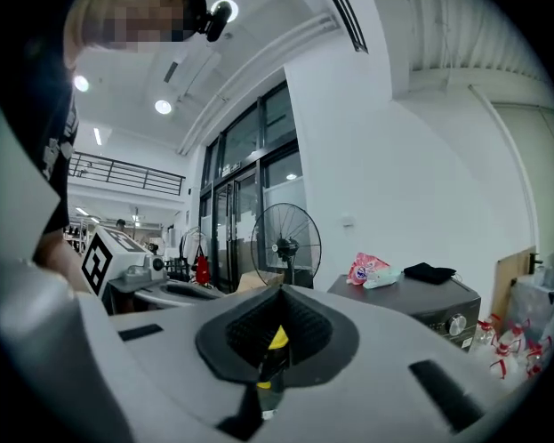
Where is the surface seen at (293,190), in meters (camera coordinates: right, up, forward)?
(0.252, 0.459, 1.957)

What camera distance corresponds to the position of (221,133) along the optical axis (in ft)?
11.866

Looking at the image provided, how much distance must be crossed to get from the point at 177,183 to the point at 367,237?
5.469 m

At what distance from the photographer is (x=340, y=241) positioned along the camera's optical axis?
1152 millimetres

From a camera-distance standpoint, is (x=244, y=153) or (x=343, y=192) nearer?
(x=343, y=192)

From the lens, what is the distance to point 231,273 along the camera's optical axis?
255.6cm

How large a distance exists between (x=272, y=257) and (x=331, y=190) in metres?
1.253

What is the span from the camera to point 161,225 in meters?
3.917

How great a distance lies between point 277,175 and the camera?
2251mm

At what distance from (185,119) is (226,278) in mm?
5165

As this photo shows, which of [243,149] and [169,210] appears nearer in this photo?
[243,149]

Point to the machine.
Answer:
(421,302)

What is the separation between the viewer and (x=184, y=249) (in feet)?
9.088

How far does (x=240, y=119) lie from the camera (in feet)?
10.658

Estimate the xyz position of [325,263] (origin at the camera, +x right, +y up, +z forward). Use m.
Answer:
(0.463, -0.410, 1.219)

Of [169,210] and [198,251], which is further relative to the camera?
[169,210]

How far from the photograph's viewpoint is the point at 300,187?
1891 millimetres

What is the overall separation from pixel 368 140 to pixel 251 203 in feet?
6.753
